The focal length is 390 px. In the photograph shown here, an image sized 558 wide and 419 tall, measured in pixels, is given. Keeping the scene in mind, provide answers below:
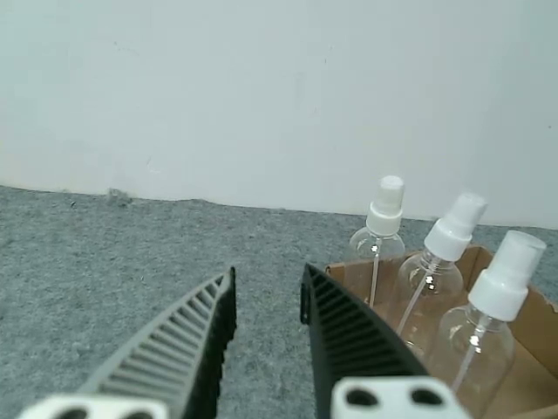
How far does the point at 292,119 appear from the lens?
56.8cm

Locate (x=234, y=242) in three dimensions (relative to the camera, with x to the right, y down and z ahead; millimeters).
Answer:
(-60, 41, 534)

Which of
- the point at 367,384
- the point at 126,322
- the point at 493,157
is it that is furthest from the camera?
the point at 493,157

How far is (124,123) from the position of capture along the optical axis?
58.8 cm

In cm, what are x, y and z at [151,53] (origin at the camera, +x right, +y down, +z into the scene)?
(-17.1, -21.3, 53.1)

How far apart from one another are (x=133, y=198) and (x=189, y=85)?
0.215m

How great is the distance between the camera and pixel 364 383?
7.3 centimetres

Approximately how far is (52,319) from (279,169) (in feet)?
1.176

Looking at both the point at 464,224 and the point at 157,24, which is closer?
the point at 464,224

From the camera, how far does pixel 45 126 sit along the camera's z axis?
23.46 inches

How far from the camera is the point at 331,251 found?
0.534 m

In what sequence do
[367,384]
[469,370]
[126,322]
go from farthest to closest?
[126,322]
[469,370]
[367,384]

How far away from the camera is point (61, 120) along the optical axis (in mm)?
589

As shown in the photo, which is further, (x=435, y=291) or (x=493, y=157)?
(x=493, y=157)

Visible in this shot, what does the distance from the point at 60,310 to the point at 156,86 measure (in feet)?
1.043

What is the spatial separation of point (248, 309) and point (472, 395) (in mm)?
239

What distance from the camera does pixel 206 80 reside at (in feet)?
1.793

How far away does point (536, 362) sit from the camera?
15.53 inches

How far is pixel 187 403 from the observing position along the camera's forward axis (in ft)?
0.256

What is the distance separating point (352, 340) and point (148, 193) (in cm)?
60.6

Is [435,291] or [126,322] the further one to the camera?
[126,322]

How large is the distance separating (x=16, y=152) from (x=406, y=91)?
0.598m

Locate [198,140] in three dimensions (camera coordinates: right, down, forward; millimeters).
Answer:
(-121, -108, 596)
